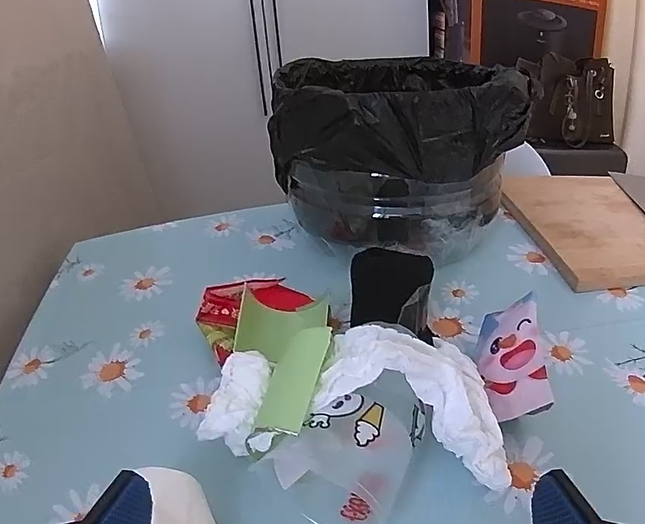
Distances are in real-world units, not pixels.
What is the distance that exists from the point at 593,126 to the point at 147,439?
4.029 feet

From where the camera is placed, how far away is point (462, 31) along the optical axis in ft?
3.892

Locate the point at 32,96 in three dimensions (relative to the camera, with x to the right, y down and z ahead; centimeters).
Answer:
(-43.2, -26.9, 58.8)

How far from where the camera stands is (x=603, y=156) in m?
1.081

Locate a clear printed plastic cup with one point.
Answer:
(353, 466)

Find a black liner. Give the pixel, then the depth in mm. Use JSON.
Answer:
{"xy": [395, 143], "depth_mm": 379}

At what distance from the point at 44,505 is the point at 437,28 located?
1553mm

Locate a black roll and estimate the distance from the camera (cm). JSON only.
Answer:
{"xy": [391, 293], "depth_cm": 35.1}

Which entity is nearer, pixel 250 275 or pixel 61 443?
pixel 61 443

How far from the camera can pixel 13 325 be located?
48.0 cm

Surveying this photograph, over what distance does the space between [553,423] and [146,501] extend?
0.304 metres

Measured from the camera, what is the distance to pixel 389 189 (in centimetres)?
41.0

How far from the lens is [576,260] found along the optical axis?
45.1 cm

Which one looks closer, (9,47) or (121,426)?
(121,426)

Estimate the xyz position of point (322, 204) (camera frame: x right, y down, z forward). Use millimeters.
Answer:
(0, -56, 459)

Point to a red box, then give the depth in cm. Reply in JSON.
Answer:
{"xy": [226, 308], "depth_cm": 40.7}

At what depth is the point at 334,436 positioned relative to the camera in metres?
0.233

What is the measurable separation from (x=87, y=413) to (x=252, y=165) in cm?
127.9

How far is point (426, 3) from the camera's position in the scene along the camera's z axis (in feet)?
4.313

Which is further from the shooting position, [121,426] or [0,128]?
[0,128]

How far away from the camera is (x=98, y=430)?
337mm

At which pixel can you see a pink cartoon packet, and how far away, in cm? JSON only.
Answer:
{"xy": [518, 362], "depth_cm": 28.7}
